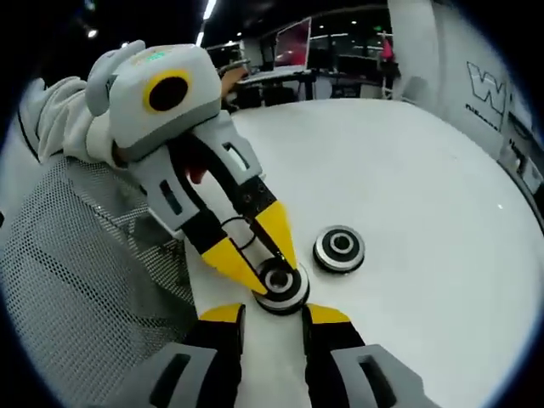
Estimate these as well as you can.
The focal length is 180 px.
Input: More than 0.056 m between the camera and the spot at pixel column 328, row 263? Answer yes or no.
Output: Yes.
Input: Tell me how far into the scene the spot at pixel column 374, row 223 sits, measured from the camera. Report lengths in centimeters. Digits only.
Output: 17.0
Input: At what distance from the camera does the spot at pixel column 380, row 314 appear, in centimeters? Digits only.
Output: 10.9
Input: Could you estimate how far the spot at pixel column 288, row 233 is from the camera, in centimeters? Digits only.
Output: 11.9
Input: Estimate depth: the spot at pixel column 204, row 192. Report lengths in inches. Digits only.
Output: 9.1
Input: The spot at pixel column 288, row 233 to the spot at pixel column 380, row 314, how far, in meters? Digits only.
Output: 0.102
